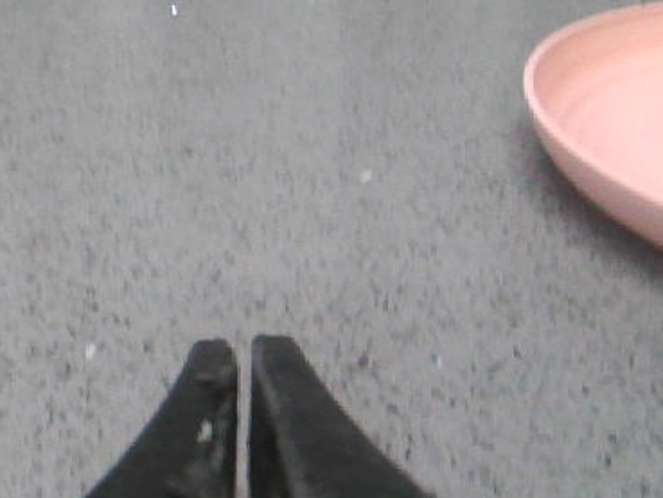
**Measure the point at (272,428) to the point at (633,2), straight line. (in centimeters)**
43.8 centimeters

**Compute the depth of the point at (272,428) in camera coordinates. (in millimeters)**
89 millimeters

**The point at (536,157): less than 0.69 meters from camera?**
Yes

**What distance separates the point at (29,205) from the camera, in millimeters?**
285 millimeters

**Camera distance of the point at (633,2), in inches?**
18.5 inches

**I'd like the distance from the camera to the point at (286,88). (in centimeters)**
37.3 centimeters

